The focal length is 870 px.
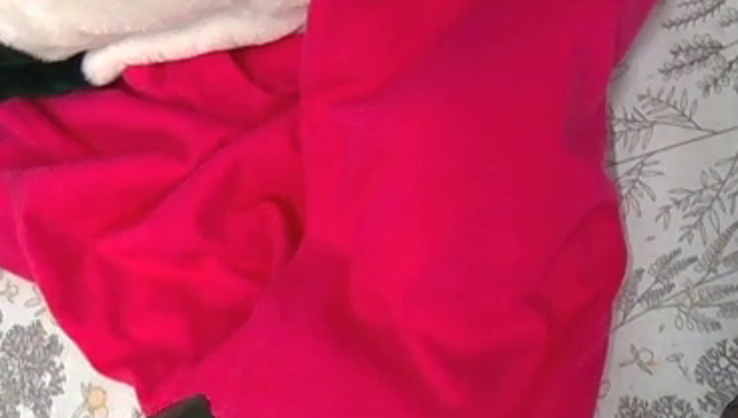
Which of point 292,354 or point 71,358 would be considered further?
point 71,358

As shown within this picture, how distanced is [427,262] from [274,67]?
0.418ft

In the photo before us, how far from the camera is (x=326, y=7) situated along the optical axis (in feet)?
1.084

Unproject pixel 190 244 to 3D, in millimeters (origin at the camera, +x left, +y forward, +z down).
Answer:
(76, 386, 16)

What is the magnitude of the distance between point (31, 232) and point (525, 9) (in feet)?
0.791

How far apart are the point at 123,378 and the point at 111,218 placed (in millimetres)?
72

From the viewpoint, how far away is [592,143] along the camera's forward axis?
0.311m

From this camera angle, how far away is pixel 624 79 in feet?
1.137

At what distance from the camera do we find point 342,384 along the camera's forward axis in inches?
12.89

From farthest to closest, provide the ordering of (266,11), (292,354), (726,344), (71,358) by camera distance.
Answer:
(71,358) > (266,11) > (292,354) > (726,344)

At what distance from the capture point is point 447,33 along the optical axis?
32.7 cm

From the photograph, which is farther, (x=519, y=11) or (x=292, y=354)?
(x=292, y=354)

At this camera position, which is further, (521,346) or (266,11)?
(266,11)

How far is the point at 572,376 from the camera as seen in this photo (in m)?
0.302

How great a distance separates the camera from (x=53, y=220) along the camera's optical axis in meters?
0.410

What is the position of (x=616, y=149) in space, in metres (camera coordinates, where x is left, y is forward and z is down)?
(-0.098, 0.340, -0.023)

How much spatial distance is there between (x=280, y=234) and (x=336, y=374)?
0.072 meters

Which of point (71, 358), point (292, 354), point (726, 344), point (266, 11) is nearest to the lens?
point (726, 344)

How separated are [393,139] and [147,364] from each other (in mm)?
154

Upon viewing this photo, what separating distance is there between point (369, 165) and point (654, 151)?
111 millimetres

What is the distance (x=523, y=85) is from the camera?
0.302 metres

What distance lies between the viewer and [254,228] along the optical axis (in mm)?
378

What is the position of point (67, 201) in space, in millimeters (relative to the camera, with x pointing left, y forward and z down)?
(133, 408, -2)
